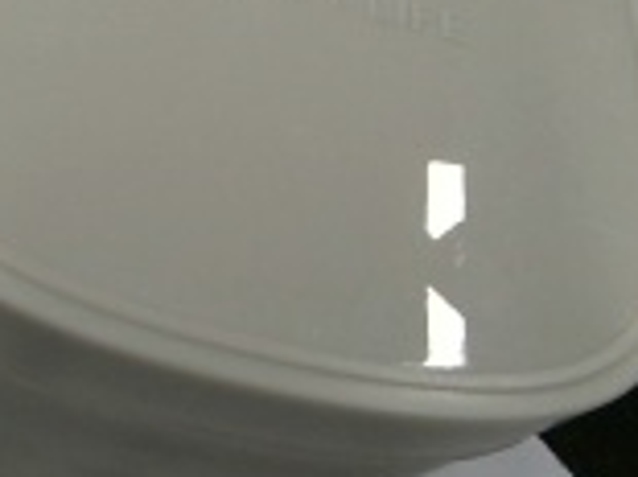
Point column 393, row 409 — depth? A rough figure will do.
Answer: About 6 centimeters
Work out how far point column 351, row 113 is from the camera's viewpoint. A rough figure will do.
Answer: About 7 centimeters
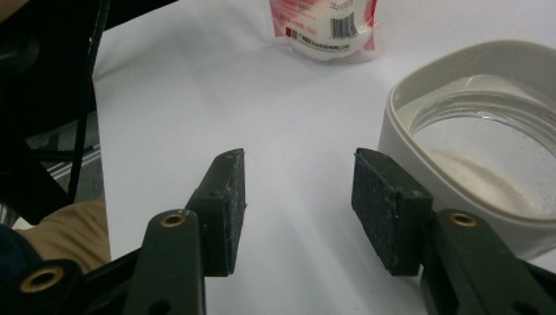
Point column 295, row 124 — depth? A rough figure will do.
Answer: About 25 centimeters
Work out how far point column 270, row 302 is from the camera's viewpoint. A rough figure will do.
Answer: About 17 centimeters
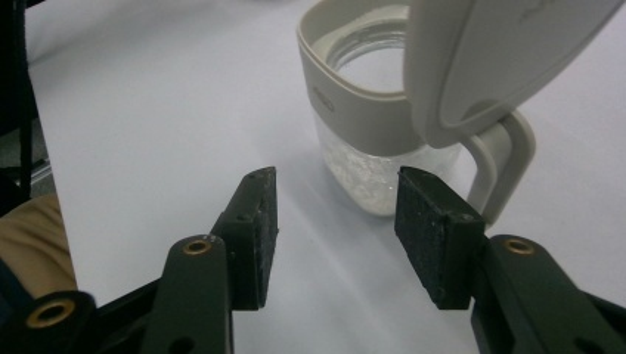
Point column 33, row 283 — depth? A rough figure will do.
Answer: About 25 centimeters
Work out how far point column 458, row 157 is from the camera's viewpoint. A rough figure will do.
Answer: About 21 centimeters
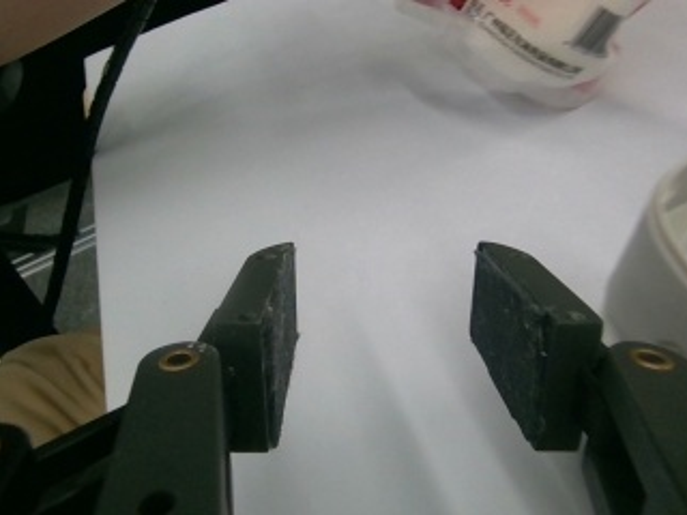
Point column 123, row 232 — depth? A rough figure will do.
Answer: About 28 centimeters
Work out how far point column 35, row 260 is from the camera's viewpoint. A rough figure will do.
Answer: About 127 centimeters
